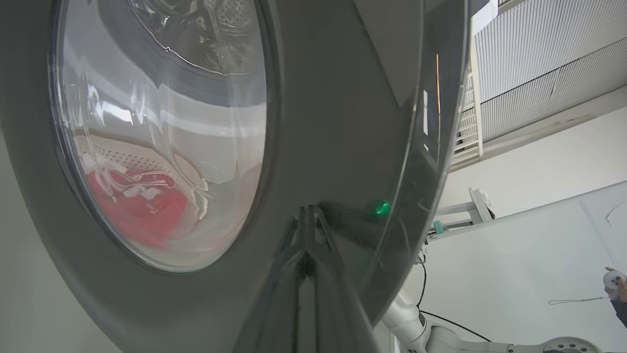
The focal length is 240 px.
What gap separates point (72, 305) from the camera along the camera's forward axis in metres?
0.409

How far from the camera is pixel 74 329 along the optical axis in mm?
398

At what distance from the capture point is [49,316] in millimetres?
378

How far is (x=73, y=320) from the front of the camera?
40.2 cm

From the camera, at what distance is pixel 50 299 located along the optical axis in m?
0.387

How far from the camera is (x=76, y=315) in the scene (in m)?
0.408
